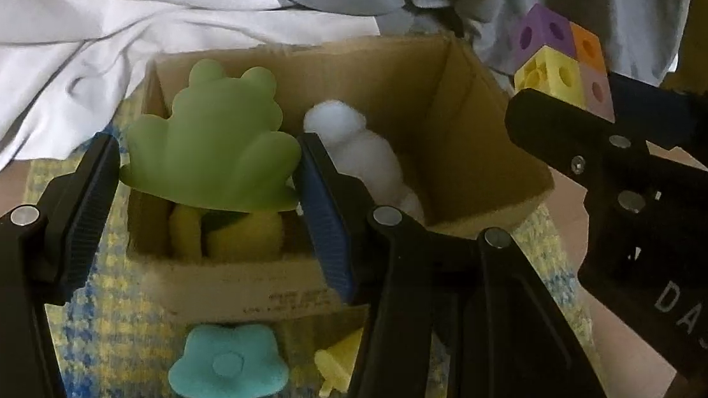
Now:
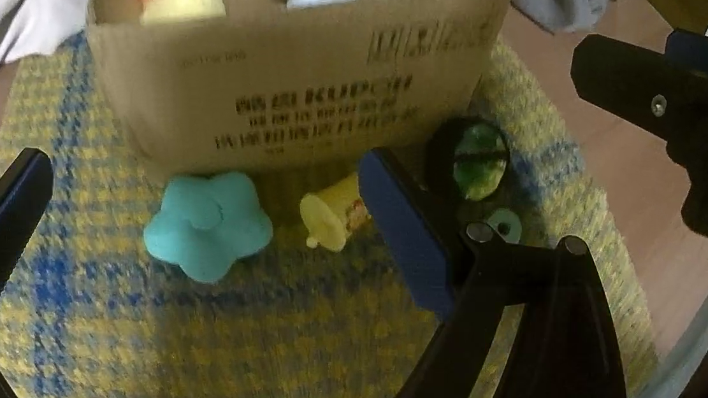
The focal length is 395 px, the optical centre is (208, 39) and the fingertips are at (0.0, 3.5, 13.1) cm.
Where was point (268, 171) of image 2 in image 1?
[288, 319]
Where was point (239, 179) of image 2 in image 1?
[261, 331]
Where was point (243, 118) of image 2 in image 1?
[273, 301]
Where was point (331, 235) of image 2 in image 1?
[340, 384]
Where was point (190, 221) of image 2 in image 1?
[213, 368]
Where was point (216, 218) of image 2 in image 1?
[237, 367]
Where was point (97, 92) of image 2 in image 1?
[115, 213]
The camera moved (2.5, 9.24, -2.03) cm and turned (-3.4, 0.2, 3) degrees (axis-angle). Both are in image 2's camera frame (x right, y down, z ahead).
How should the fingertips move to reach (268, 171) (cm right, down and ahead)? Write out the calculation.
Match in image 1: (288, 319)
Lens distortion: too large to triangulate
Estimated depth ≈ 25.9 cm
Right of the camera ≈ 4.2 cm
Down from the camera ≈ 9.1 cm
Offset = (right, down, depth) − fingertips = (4.2, 9.1, 25.9) − (0.0, 3.5, 13.1) = (4.2, 5.6, 12.8) cm
If I closed now, would that point be between the fingertips? no
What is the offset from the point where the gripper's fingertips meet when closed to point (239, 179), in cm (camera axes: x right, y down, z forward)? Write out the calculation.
Match in image 1: (261, 331)
Lens distortion: too large to triangulate
Estimated depth ≈ 24.4 cm
Right of the camera ≈ 2.1 cm
Down from the camera ≈ 9.0 cm
Offset = (right, down, depth) − fingertips = (2.1, 9.0, 24.4) − (0.0, 3.5, 13.1) = (2.1, 5.5, 11.3) cm
If I closed now, would that point be between the fingertips? no
